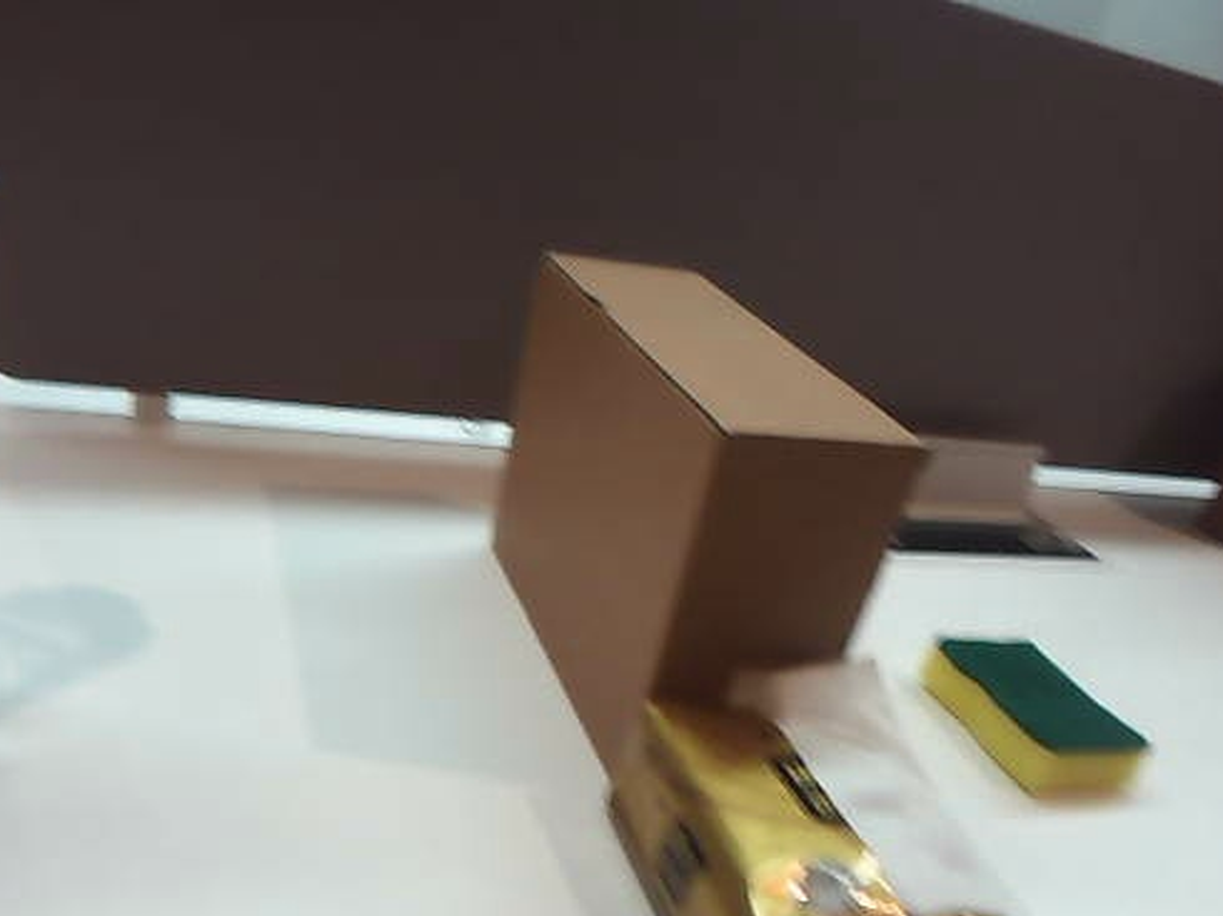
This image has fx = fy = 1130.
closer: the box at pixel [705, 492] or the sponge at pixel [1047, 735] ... box
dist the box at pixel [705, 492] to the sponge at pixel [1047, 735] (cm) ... 26.1
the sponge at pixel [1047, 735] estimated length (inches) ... 4.5
